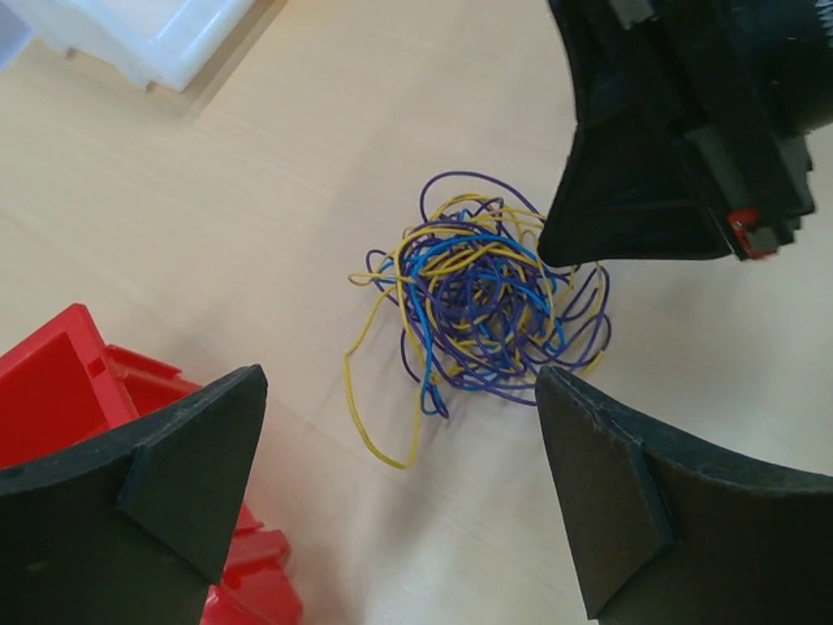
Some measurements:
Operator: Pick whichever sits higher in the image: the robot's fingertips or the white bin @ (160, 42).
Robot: The white bin @ (160, 42)
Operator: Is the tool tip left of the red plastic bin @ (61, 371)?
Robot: No
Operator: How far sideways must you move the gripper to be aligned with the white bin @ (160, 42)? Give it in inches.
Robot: 6.1 inches left
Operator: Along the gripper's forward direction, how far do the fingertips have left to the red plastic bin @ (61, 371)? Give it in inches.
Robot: ~1.8 inches
